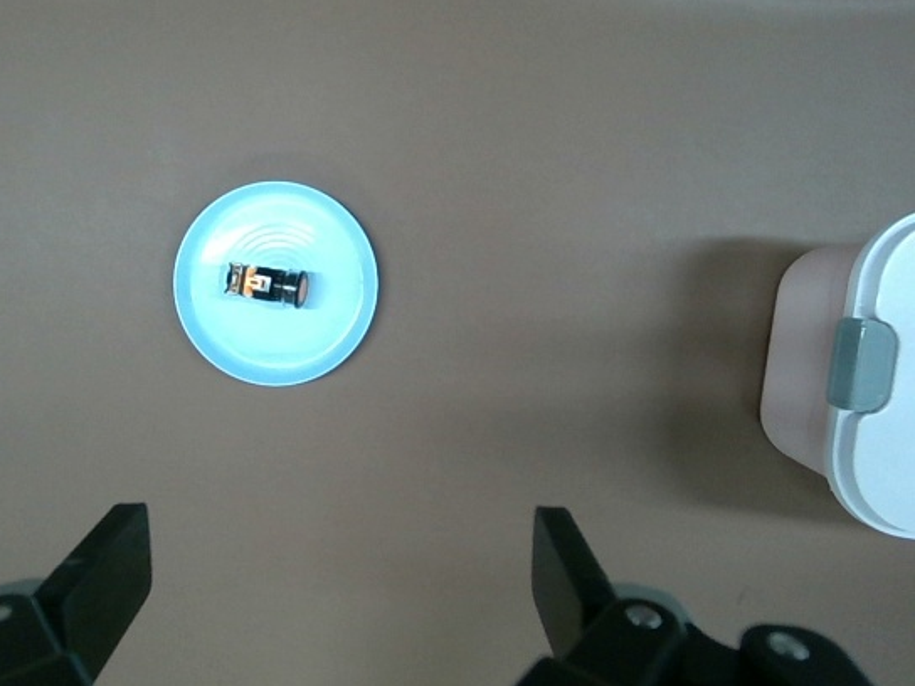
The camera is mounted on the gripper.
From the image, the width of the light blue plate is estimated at 18.6 cm.
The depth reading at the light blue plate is 59.9 cm.
